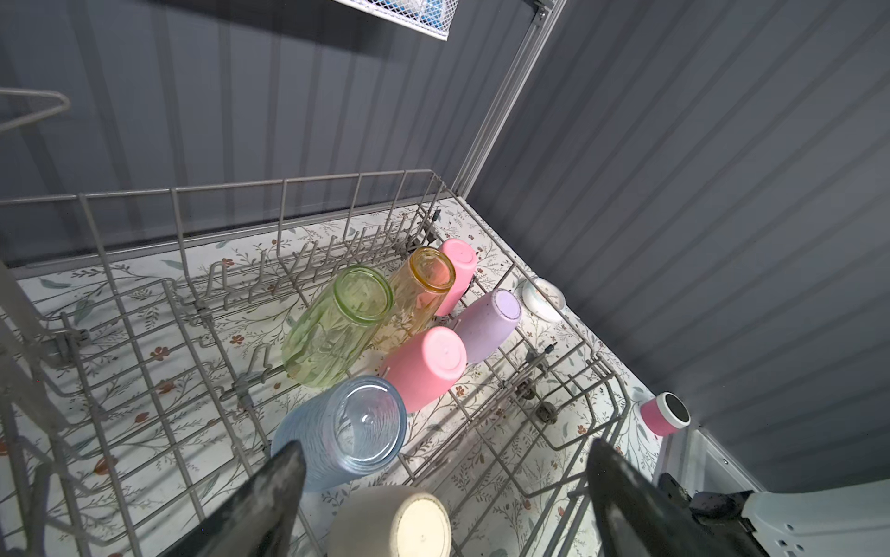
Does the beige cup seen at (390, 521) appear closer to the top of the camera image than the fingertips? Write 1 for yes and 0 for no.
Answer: 0.
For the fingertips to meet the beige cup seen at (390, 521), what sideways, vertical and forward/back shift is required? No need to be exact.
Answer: About 4 cm left, 16 cm down and 7 cm forward.
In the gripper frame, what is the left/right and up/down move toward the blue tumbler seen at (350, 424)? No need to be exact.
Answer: The alignment correction needed for the blue tumbler seen at (350, 424) in the gripper's own frame is 7 cm left and 10 cm down.
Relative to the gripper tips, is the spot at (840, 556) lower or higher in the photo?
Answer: The spot at (840, 556) is lower in the photo.
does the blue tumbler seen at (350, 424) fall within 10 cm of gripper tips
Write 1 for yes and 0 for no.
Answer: 0
